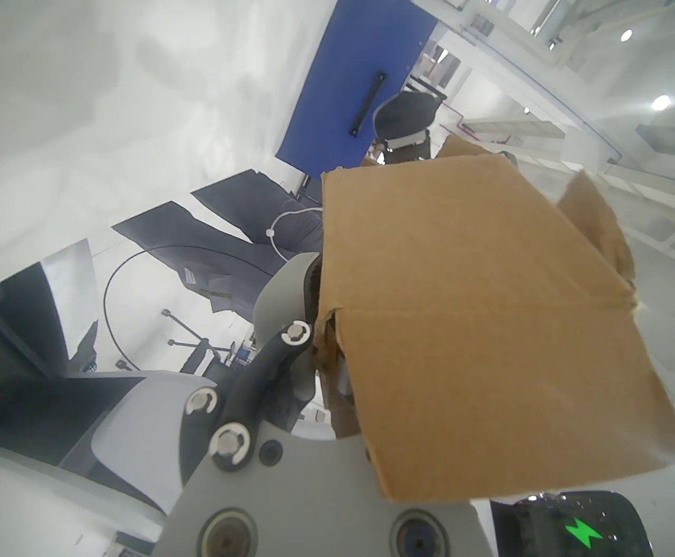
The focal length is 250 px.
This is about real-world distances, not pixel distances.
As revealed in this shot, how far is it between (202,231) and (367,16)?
0.641 meters

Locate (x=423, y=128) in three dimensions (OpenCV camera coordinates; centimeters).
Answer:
(9.3, -14.7, 24.3)

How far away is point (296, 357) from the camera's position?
0.264 feet

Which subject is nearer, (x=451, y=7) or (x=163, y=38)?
(x=163, y=38)

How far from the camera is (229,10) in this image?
210 millimetres

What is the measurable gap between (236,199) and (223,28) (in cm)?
56.0

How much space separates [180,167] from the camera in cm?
26.8

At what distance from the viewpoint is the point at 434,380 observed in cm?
6.2

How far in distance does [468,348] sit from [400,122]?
244 millimetres

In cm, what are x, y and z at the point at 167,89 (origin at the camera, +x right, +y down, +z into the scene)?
(-13.3, -15.6, 19.7)

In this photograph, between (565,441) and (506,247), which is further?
(506,247)

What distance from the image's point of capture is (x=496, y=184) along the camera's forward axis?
10.7 cm

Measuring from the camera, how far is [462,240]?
9.1cm

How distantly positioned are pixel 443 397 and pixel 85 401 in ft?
2.354

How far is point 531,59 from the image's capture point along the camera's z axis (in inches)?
172.38

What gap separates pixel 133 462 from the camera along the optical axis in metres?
0.328

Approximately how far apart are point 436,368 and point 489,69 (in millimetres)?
7092

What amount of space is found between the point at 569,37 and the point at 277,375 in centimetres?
733.0

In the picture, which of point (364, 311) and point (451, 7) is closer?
point (364, 311)

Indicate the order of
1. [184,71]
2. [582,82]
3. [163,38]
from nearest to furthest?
[163,38], [184,71], [582,82]

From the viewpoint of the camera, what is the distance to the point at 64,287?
538mm

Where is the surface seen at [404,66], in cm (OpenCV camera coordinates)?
(16.5, -45.7, 52.2)

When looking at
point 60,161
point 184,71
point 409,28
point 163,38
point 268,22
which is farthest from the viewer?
point 409,28
